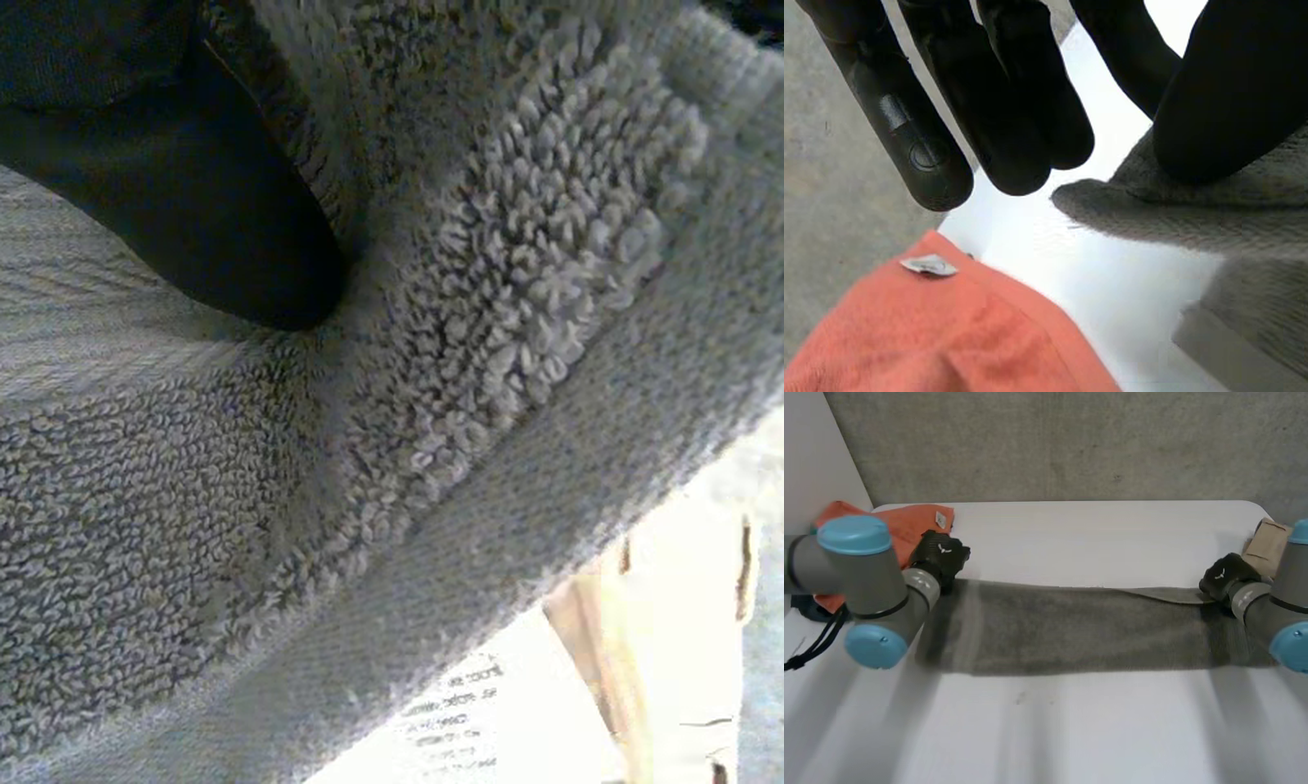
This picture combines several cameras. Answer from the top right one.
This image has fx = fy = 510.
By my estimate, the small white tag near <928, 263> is 42.9 cm from the camera.
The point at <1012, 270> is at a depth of 36.8 cm.
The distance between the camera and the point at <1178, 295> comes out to 22.5 cm.
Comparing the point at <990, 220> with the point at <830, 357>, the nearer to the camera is the point at <830, 357>.
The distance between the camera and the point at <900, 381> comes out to 23.6 cm.
